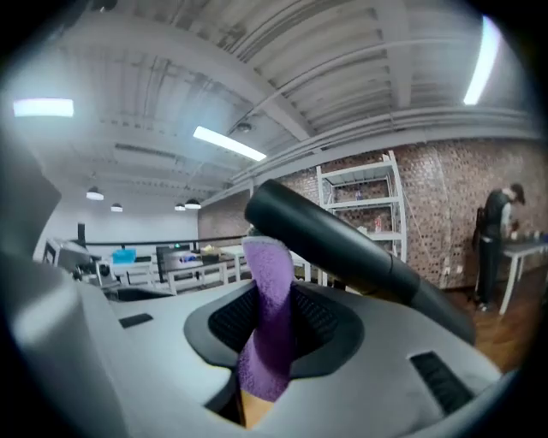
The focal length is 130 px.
Prompt: Distance from the spot at pixel x=331, y=185 to the cloth at pixel x=271, y=317?
1) 2.27 metres
2) 1.06 metres
Response: 1) 2.27 metres

Prompt: what's the real distance the spot at pixel x=332, y=183 to the spot at pixel x=191, y=287
1) 5.63 metres
2) 3.28 metres
Response: 2) 3.28 metres

Prompt: Nearer to camera: the spot at pixel x=270, y=102, or the cloth at pixel x=271, y=317?
1) the spot at pixel x=270, y=102
2) the cloth at pixel x=271, y=317
Response: 2) the cloth at pixel x=271, y=317

